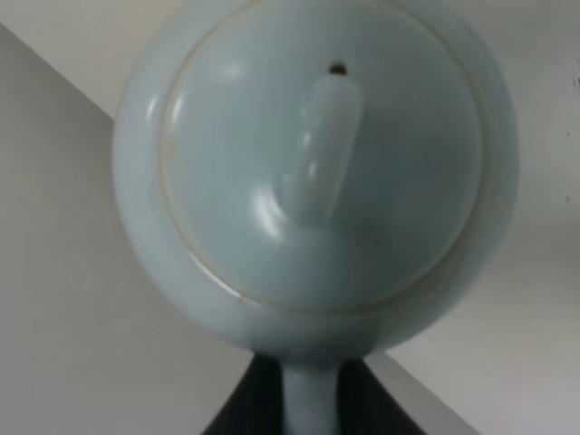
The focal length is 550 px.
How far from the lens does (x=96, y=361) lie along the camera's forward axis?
31.3cm

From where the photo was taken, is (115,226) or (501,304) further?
(115,226)

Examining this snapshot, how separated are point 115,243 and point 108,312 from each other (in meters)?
0.044

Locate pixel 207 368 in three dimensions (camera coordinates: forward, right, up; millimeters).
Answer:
(332, -49, -91)

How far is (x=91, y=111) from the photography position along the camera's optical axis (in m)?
0.374

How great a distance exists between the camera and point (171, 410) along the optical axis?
0.307 meters

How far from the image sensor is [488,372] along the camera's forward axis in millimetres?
285

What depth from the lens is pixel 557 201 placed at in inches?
7.77

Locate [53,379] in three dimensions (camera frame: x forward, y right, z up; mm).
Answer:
(300, -127, -88)

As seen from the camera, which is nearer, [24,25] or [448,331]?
[448,331]

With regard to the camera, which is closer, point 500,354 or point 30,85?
point 500,354

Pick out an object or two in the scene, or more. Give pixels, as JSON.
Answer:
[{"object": "lid", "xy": [323, 172]}]

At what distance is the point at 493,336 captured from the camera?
26.5 cm

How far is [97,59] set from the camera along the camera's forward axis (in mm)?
319

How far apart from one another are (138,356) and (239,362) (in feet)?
0.200

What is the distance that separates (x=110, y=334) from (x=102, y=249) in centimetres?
5.4

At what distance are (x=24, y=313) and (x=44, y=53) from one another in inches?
6.42

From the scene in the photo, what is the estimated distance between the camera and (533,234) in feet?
0.697
